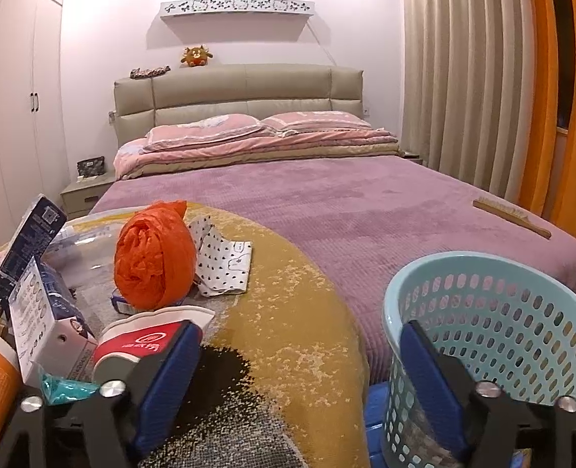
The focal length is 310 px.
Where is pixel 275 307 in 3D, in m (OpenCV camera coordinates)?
(-0.011, 0.059, 0.247)

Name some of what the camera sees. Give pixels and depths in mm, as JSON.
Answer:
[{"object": "pale blue perforated plastic basket", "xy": [506, 324], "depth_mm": 344}]

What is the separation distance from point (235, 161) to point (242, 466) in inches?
63.23

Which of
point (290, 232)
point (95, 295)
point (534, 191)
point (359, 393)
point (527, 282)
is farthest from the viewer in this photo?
point (534, 191)

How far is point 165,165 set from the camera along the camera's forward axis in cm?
152.5

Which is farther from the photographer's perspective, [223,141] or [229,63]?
[229,63]

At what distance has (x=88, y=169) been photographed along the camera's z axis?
6.773 feet

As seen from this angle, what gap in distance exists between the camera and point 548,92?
1144 millimetres

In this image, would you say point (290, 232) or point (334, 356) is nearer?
point (334, 356)

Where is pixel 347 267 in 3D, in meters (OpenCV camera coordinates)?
(0.129, 0.072, 0.668)

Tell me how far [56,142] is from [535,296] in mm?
2670

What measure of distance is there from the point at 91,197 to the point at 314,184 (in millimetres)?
1596

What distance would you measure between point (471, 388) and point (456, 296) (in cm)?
35.4

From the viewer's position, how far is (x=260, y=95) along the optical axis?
2.125 metres

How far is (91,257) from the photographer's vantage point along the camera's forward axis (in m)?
0.277

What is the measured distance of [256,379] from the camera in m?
0.183

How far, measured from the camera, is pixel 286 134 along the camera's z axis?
1.694 m

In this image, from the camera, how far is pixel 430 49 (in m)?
1.992
